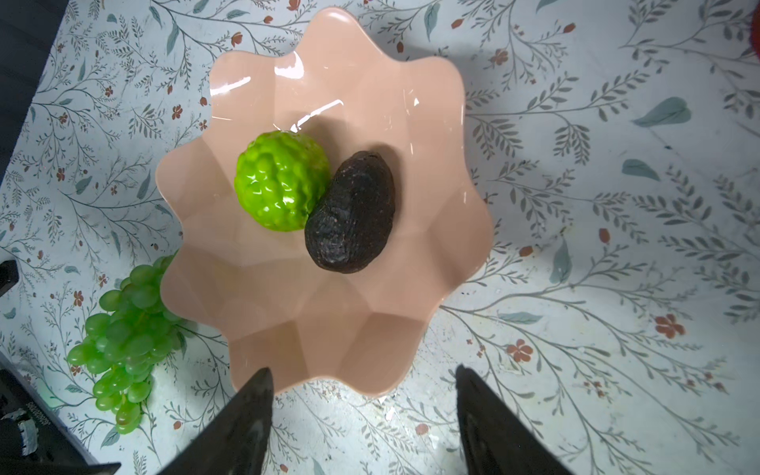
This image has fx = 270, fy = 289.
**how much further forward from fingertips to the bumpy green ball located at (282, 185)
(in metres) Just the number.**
0.118

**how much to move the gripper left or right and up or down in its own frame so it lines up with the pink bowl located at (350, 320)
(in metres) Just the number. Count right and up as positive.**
-0.011, -0.061

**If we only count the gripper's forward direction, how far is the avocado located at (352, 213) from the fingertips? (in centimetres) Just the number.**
10.2

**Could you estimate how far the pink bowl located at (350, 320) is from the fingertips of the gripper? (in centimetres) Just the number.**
11.0

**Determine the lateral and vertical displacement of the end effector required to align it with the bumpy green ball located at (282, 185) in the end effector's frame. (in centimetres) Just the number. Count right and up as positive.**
-5.6, 3.1

